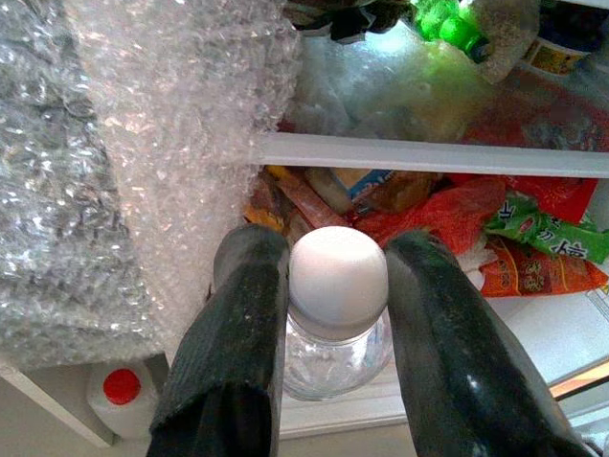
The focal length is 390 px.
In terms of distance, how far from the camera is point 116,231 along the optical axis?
15.5 centimetres

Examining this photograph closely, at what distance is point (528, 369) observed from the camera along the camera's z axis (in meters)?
0.058

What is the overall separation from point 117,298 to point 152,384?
39.6 cm

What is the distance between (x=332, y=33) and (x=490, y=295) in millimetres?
405

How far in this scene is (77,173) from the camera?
0.425 feet

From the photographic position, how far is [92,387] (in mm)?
513

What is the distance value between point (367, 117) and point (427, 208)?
0.141 meters

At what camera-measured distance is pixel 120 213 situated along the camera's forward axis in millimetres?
149

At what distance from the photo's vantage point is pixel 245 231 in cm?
9.6

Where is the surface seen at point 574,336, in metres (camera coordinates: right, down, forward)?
(0.439, 0.176, 0.626)

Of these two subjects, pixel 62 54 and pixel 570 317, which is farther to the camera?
pixel 570 317

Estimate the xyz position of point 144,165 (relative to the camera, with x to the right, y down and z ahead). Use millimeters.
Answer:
(-59, -23, 143)

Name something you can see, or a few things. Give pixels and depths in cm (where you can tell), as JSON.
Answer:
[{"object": "small clear bottle", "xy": [336, 320]}, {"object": "bubble wrap", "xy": [143, 143], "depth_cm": 13.8}]

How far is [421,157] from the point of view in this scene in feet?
1.178

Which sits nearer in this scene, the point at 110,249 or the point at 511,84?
the point at 110,249

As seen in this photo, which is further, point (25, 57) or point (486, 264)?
point (486, 264)

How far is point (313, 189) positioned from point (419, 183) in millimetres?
139

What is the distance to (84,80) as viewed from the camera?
0.373 ft
